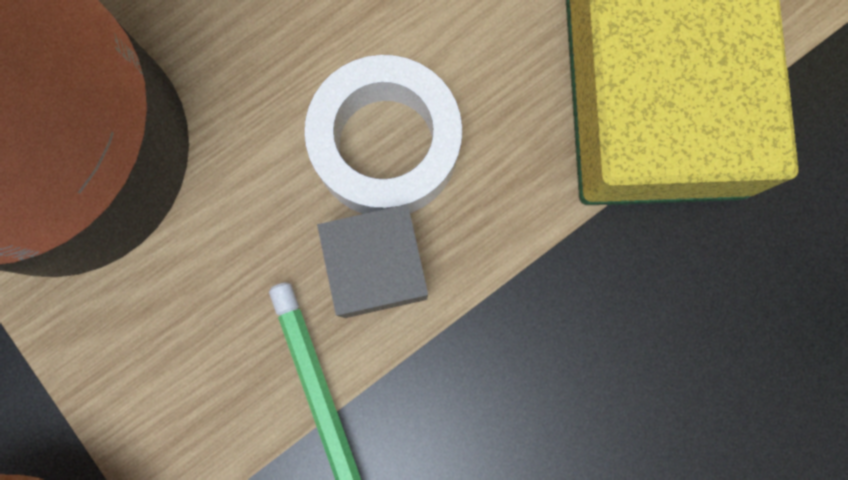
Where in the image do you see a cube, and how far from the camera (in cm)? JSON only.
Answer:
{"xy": [372, 262], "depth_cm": 21.9}

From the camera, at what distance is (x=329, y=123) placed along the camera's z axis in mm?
233

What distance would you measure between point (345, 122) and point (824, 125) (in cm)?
16.7

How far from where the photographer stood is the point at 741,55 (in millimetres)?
220

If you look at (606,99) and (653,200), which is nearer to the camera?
(606,99)

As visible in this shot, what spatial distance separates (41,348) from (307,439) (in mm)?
93

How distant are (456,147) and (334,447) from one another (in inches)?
4.02

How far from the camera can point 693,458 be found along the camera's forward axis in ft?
0.791

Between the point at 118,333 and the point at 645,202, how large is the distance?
0.180 meters

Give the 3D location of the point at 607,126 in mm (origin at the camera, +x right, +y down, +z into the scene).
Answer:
(54, -33, 216)

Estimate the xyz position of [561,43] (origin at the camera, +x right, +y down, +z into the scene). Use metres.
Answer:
(0.048, -0.069, 0.257)

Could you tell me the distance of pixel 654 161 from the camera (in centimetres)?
21.5

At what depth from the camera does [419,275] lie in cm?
21.8

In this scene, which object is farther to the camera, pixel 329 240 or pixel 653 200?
pixel 653 200

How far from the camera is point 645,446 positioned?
241 millimetres

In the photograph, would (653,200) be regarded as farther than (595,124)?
Yes

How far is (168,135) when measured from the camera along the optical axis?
0.231m

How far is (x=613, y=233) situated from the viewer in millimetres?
251
